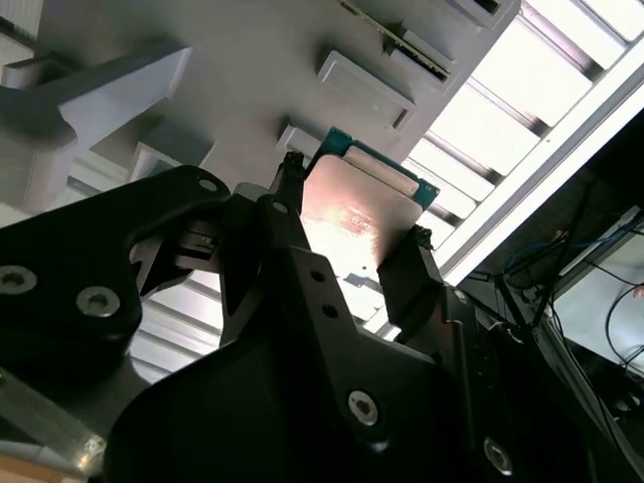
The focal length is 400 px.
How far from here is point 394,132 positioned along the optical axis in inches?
9.62

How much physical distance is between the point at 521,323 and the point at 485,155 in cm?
93.4

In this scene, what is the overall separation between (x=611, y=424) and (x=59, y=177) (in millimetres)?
1232

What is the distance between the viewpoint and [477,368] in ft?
0.28

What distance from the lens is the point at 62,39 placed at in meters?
0.22

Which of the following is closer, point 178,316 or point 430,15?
point 430,15

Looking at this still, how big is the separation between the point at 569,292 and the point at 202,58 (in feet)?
4.36

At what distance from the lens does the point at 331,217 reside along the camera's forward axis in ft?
0.47

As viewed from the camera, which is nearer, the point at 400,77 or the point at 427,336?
the point at 427,336

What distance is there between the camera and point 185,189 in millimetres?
100

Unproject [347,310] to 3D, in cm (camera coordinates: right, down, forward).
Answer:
(0.6, 1.4, 8.2)

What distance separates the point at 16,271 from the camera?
6.2cm

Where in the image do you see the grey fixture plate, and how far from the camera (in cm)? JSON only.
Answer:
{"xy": [253, 60], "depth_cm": 22.5}

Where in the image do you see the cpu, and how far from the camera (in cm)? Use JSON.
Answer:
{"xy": [357, 211], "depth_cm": 14.4}

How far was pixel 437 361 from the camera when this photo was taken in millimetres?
93

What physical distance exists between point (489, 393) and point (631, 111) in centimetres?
24.8

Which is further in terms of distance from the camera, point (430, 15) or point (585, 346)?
point (585, 346)

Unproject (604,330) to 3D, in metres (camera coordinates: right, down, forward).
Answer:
(0.947, 0.303, 1.317)

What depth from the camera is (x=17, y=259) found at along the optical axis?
0.209ft
